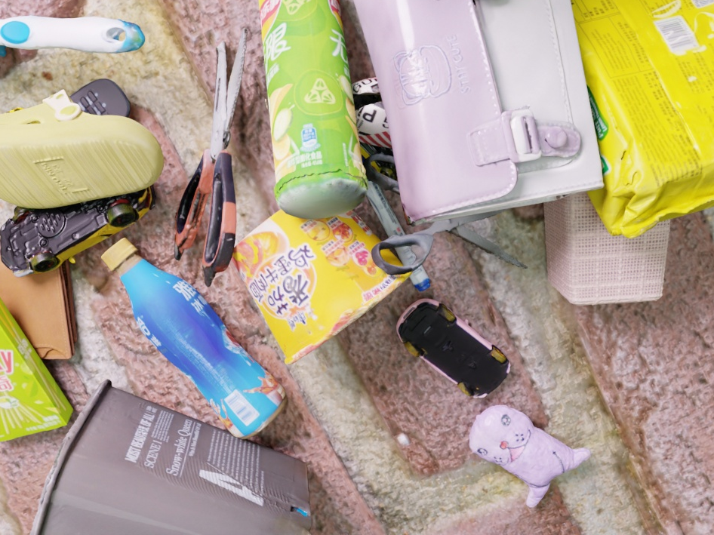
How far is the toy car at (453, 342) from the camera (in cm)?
65.9
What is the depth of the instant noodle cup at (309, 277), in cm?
60.6
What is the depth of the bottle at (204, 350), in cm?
65.5
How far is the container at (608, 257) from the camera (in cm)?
60.5
